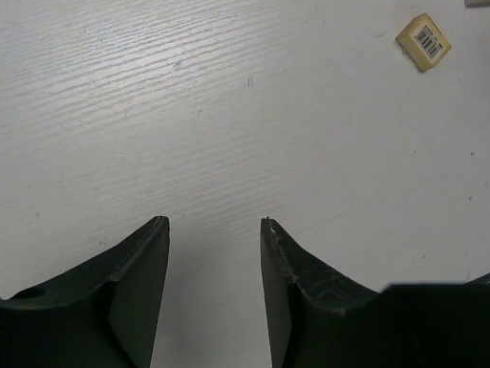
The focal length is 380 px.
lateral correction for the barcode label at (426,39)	Right
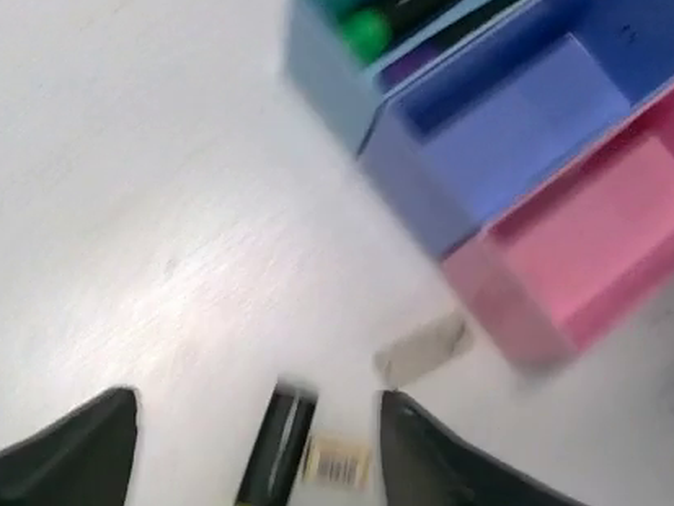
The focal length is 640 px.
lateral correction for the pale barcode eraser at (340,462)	Right
